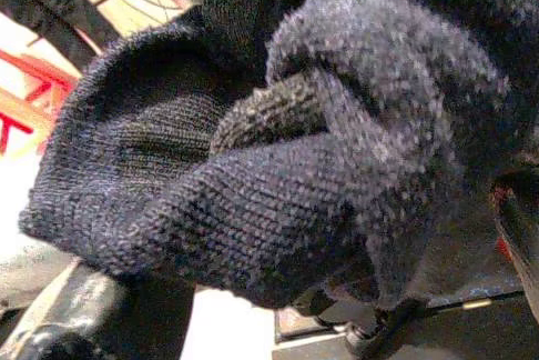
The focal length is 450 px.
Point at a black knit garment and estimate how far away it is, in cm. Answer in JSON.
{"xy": [405, 78], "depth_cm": 5.5}
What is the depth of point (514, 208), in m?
0.087
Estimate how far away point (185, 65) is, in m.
0.082
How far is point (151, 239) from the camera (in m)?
0.055
